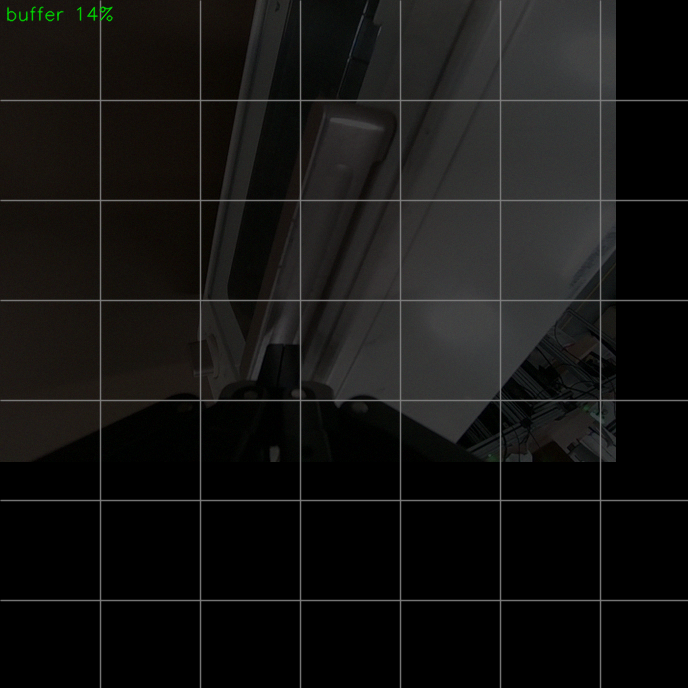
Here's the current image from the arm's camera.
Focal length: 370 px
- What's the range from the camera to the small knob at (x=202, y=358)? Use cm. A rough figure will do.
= 31
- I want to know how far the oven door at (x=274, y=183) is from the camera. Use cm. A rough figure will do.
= 22
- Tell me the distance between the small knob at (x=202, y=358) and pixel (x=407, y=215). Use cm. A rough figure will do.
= 25
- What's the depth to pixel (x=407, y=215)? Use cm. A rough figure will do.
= 13
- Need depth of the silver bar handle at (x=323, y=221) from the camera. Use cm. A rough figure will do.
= 13
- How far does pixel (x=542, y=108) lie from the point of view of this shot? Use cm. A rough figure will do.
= 13
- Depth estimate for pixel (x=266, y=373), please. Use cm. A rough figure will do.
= 12
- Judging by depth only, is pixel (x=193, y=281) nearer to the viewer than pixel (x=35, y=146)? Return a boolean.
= False
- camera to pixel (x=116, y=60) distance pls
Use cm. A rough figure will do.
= 24
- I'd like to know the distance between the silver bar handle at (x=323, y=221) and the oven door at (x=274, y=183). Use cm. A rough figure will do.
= 9
